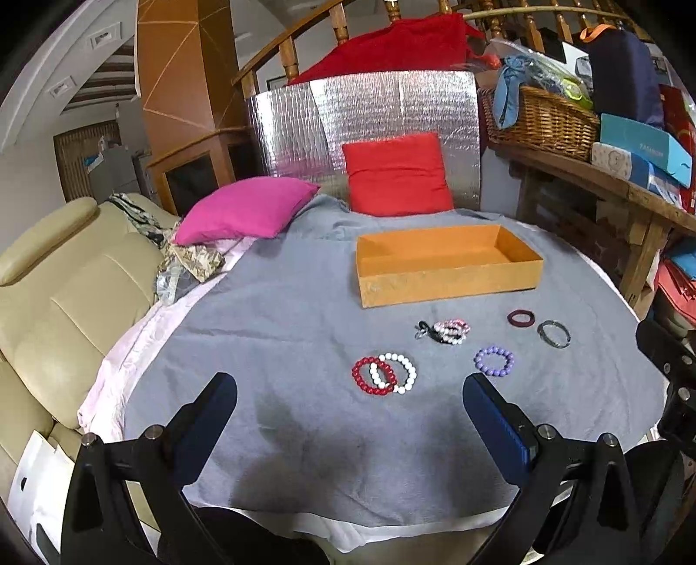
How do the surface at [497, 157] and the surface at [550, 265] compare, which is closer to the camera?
the surface at [550, 265]
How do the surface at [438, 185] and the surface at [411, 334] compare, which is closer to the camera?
the surface at [411, 334]
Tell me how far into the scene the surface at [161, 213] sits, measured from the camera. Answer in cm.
approx. 90.5 centimetres
